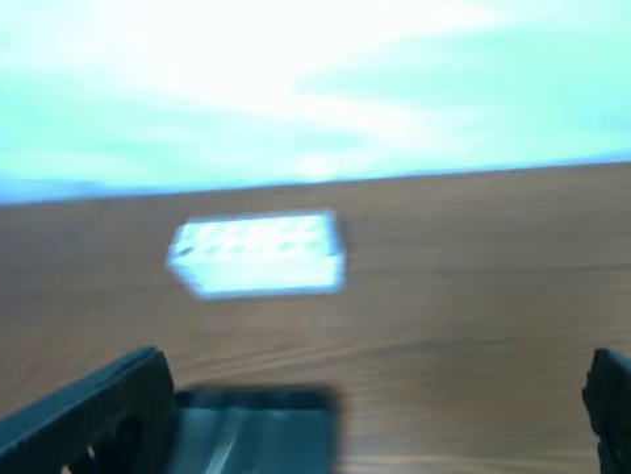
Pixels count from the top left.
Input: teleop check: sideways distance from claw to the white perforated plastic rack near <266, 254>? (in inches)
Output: About 5.8 in to the left, I think.
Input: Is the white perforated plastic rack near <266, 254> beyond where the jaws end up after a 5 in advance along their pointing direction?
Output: Yes.
